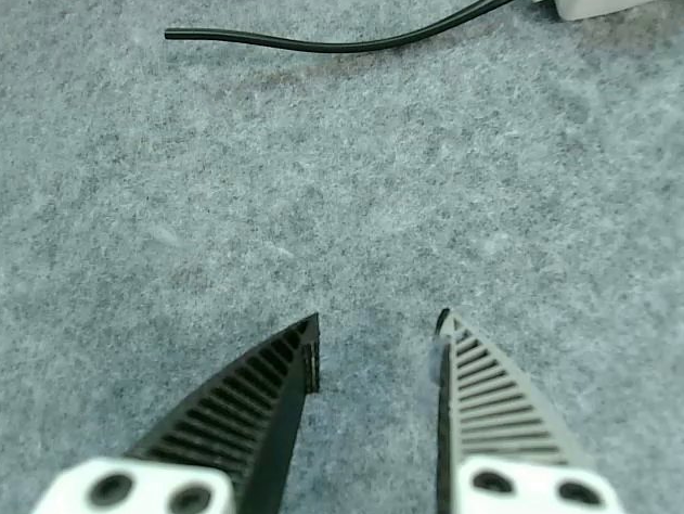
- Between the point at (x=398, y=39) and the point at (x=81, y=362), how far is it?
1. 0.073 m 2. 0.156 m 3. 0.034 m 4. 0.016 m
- 2. 0.156 m
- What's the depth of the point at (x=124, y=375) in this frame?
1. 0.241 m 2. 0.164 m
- 2. 0.164 m
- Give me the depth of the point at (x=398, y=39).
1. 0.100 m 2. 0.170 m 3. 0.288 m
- 2. 0.170 m
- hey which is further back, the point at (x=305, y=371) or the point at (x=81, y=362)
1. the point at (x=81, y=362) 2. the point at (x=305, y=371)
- 1. the point at (x=81, y=362)
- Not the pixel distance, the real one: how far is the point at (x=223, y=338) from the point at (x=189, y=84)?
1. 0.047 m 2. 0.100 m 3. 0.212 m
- 2. 0.100 m
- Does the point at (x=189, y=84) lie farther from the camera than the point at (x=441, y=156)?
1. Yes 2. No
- 1. Yes
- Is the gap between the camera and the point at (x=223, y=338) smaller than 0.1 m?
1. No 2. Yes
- 1. No
